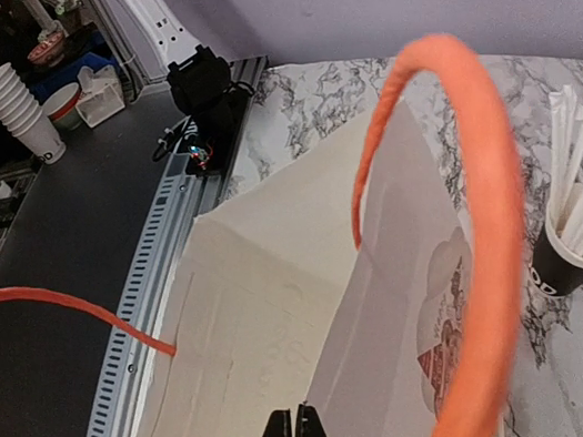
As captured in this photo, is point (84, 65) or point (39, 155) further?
point (84, 65)

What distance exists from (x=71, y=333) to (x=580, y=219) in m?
0.605

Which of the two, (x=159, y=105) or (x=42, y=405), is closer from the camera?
(x=42, y=405)

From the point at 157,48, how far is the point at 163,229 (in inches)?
10.14

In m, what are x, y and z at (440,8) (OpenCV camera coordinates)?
(0.271, -0.387, 0.595)

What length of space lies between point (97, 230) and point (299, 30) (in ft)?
1.692

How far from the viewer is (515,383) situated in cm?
31.3

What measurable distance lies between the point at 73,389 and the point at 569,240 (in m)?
0.581

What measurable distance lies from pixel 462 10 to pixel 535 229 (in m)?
0.441

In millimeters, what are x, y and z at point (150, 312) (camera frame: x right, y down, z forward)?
(-180, 119, 457)

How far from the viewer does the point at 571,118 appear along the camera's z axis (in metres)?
0.229

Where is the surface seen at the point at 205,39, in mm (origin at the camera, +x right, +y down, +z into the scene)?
(-174, -368, 715)

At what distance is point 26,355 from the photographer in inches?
18.13

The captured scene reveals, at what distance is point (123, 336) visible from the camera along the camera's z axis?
0.446 m

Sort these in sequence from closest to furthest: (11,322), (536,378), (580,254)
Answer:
(580,254) → (536,378) → (11,322)

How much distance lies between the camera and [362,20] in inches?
25.36

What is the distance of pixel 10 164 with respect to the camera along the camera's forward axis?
29.48 inches

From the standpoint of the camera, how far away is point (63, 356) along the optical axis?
0.446 meters

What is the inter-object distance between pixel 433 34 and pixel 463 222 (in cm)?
42.2

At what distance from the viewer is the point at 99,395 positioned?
404 mm

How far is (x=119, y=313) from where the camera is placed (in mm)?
467

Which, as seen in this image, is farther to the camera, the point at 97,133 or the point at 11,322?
the point at 97,133

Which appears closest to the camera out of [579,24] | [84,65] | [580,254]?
[580,254]
